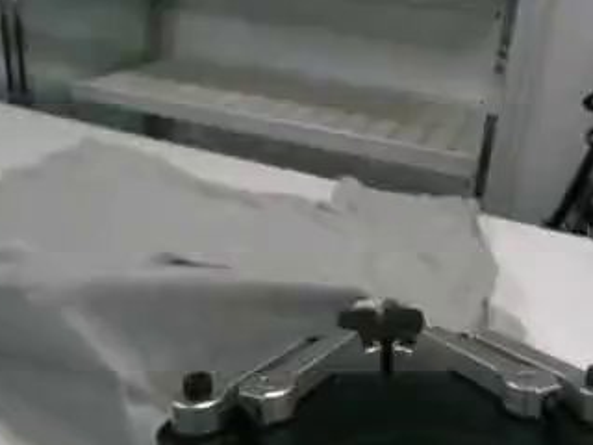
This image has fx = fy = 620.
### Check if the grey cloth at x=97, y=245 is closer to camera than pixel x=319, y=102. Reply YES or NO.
YES

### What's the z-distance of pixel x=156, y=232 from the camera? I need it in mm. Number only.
626

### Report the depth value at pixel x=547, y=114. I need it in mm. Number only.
1441

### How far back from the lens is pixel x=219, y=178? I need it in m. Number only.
0.758

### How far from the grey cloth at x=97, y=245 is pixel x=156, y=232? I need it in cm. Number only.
5.8

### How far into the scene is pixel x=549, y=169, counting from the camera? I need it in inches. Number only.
58.2

